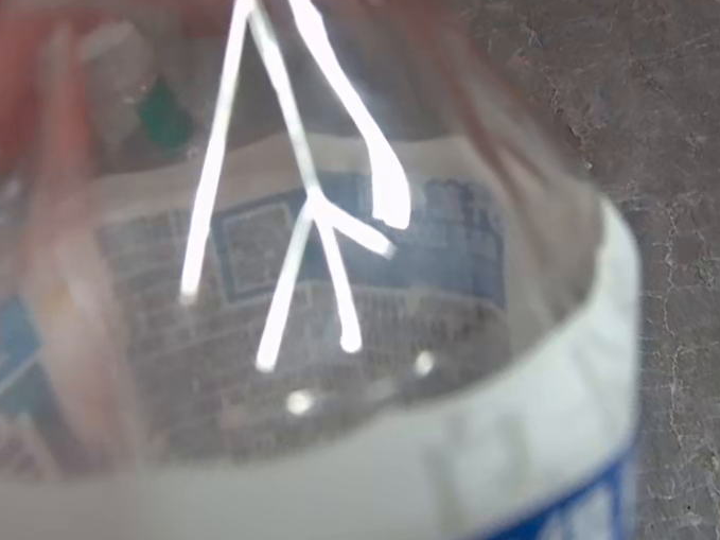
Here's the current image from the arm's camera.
> At what distance from the camera does the spot at (692, 298) appear in centimeters? No need to be exact.
approx. 35 centimetres
> What's the length of the vector from the spot at (667, 336) to the spot at (696, 59) in centimeters? No need to be exact.
approx. 21 centimetres
> What's the camera's distance to the spot at (696, 59) in centimeters? No need to be exact.
approx. 45 centimetres
> How much distance separates the camera from the spot at (590, 28) in centimeters? No need to be exact.
approx. 51 centimetres
> Are the camera and the spot at (715, 377) separated by more than 53 centimetres?
no
> What's the range from the camera to the spot at (667, 336) in centimeters? No need to be exact.
approx. 34 centimetres
> In the actual world, the spot at (692, 298) is how far from the spot at (590, 28) in centimeters? No need to be exact.
approx. 24 centimetres
